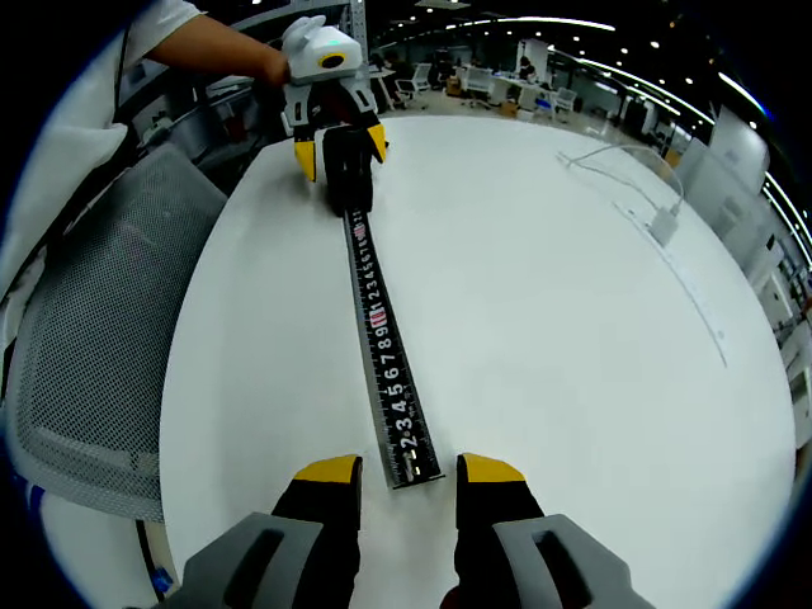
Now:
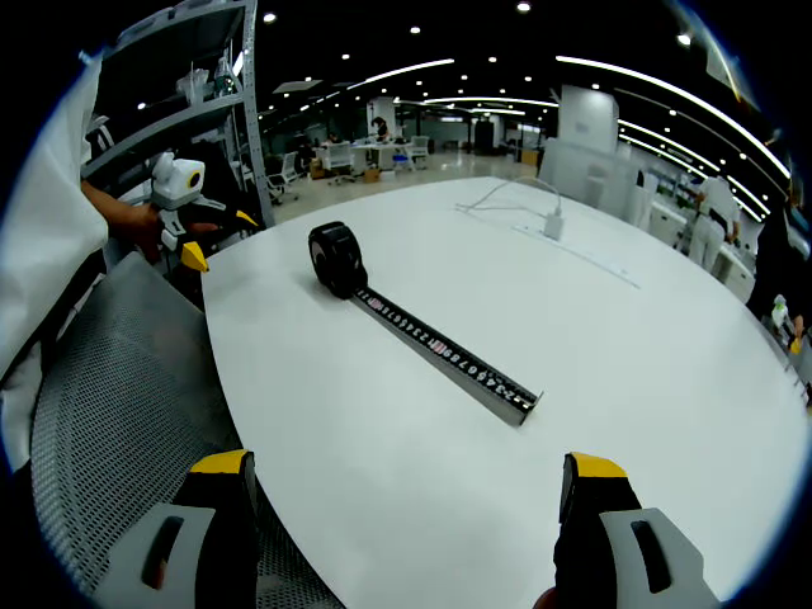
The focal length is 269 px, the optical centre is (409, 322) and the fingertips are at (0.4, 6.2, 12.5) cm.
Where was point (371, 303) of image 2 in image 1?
[356, 229]
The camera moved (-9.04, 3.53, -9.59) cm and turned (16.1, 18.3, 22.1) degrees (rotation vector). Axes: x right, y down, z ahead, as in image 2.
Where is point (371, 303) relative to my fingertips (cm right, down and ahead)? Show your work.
In image 1: (356, 229)
Lens distortion: small
Without the rotation = (356, 229) rotated by (-16.1, -18.3, -22.1) degrees = (243, 346)
Shift in x = 243 − 371 = -128 px
Pixels from centre = 243 − 409 = -166 px
Depth = (focal length × move right − pixels from centre × move ahead) ÷ shift = (269 × (-9.04) − (-166) × (-9.59)) ÷ (-128) = (-2431.76 − 1591.94) ÷ (-128) = -4023.7 ÷ (-128) = 31.4 cm
Right of the camera = (x − centre x) × depth ÷ focal length = (371 − 409) × 31.4 ÷ 269 = -4.4 cm
Down from the camera = (y − centre y) × depth ÷ focal length = (303 − 322) × 31.4 ÷ 269 = -2.2 cm
Offset = (right, down, depth) − fingertips = (-4.4, -2.2, 31.4) − (0.4, 6.2, 12.5) = (-4.8, -8.4, 18.9) cm
Between the fingers? no
